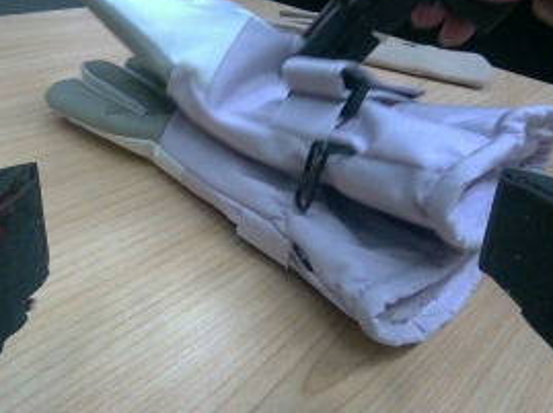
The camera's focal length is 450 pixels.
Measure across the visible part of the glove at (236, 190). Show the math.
True size ≈ 23.7 cm
Opposite edges: (52, 87), (456, 313)
Apparent size = √((456 - 52)² + (313 - 87)²) = 463 px
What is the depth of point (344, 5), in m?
0.180
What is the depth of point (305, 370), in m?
0.147
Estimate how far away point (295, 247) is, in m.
0.171
